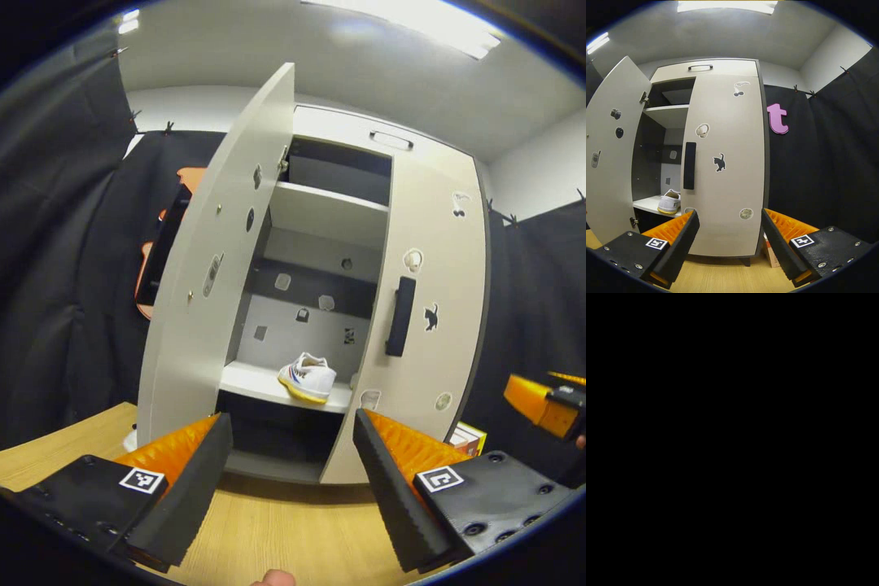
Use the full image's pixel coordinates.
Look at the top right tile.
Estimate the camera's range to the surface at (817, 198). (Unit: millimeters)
761

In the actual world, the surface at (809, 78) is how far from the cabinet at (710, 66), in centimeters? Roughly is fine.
186

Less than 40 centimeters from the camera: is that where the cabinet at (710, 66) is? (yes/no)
no

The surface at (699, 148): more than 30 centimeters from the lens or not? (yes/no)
yes

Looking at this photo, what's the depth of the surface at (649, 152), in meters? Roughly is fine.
0.56

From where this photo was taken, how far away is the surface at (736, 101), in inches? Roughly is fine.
17

